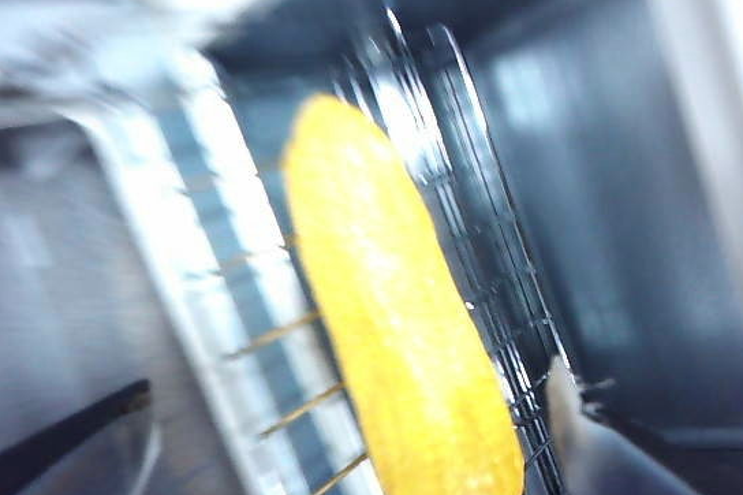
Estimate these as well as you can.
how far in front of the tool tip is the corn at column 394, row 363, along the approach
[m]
roughly 0.038 m

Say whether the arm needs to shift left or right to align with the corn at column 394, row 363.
right

